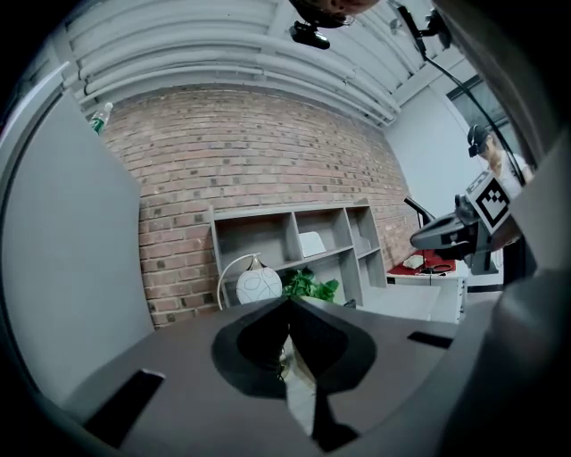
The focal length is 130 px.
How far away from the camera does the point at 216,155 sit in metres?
0.630

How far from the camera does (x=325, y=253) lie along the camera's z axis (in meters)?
0.601

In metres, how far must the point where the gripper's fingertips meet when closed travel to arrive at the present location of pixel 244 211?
0.578

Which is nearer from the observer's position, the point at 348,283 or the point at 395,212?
the point at 348,283

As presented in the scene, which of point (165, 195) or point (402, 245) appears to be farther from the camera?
point (402, 245)

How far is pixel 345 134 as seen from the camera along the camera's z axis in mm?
1114

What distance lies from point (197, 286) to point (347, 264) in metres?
0.752

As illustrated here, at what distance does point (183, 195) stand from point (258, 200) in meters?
0.369

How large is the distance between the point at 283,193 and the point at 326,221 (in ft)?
1.009

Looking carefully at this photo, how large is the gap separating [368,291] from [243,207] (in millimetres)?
918

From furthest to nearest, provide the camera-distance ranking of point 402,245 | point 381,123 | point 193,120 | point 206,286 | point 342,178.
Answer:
point 381,123
point 402,245
point 342,178
point 193,120
point 206,286

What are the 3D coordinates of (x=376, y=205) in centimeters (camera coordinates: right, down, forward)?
(80.7, -20.0, 103.7)

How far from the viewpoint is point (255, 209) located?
2.146ft

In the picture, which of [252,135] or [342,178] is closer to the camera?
[252,135]

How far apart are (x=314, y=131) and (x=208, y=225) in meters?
1.048

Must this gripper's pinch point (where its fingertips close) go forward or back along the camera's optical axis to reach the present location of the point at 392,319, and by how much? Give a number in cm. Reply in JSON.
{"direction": "back", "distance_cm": 6.0}

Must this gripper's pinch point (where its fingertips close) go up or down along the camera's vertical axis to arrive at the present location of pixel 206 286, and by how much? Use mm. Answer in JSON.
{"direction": "down", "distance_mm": 200}

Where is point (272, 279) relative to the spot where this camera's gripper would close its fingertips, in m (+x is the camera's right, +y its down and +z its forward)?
(-0.042, 0.087, 0.242)

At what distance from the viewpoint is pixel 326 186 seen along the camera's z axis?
85.1 cm

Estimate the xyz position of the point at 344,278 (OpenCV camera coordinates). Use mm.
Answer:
(348, 290, 718)

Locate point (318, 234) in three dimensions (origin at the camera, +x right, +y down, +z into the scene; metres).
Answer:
(0.169, 0.030, 0.677)

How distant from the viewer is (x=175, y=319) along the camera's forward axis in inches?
16.52

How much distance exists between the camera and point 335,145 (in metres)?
0.998

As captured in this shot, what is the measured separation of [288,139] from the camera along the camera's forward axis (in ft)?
2.707

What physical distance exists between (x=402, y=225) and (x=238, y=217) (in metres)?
1.610

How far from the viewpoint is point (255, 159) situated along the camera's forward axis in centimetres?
70.9

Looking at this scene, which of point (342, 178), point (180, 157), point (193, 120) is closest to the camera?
point (180, 157)
